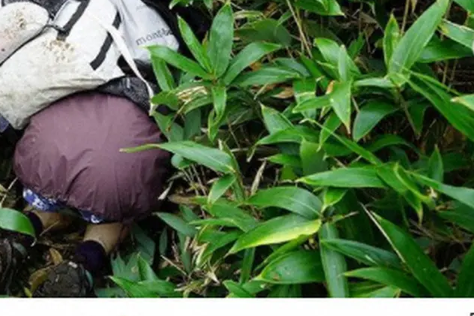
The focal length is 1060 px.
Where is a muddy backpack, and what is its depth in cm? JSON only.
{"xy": [63, 40], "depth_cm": 250.7}
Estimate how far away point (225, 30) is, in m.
2.253
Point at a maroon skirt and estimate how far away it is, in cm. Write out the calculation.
Pixel: (94, 156)
Opposite edges: (22, 136), (165, 177)
Span in the image = √((165 − 22)² + (177 − 136)²) = 149 px
Real span ≈ 34.5 cm
Distance = focal length × real span / span in the image = 1060 × 34.5 / 149 = 245.4 cm
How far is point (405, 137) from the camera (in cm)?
217.0
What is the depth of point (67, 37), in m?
2.511
